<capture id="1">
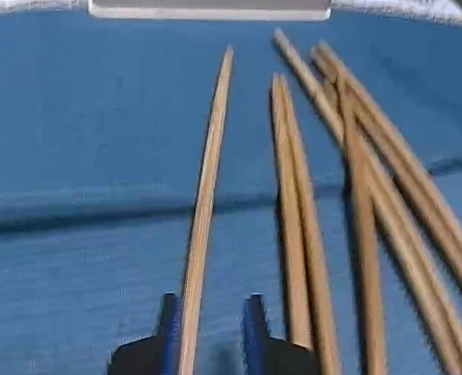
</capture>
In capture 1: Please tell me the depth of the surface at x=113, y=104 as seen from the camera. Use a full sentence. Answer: By my estimate, the surface at x=113, y=104 is 221mm from the camera.
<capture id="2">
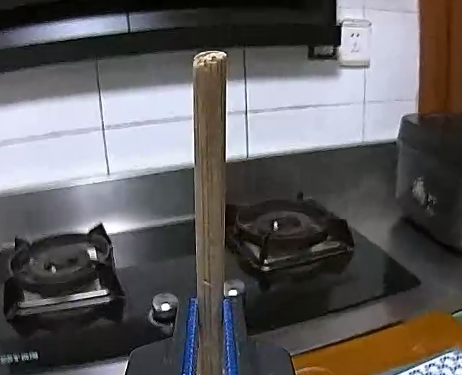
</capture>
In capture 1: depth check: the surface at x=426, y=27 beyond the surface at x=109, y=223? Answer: Yes
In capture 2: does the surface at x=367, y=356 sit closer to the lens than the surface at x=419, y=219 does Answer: Yes
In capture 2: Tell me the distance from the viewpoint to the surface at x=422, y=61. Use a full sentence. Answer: The surface at x=422, y=61 has a depth from the camera of 1108mm.
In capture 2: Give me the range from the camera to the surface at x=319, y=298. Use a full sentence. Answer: The z-distance from the camera to the surface at x=319, y=298 is 690mm.
